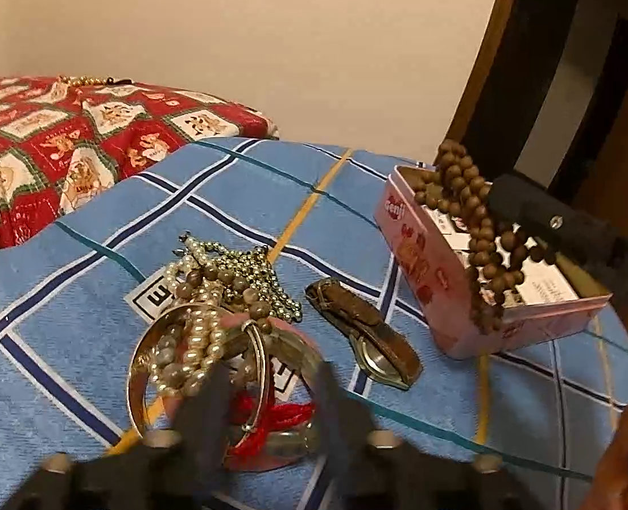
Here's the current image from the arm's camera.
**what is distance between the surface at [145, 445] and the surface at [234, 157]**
251 mm

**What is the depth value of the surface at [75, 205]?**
214 mm

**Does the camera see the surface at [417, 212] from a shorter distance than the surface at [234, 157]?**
yes

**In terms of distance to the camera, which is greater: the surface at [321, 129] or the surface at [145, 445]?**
the surface at [321, 129]

